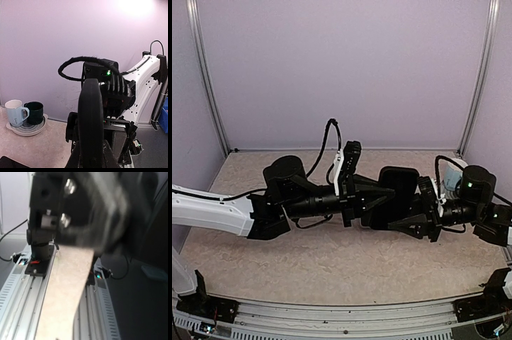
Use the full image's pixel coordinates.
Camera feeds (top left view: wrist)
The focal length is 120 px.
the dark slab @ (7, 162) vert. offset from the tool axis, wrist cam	11.4 inches down
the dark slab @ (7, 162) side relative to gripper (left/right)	left
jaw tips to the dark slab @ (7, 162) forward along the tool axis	3.5 inches
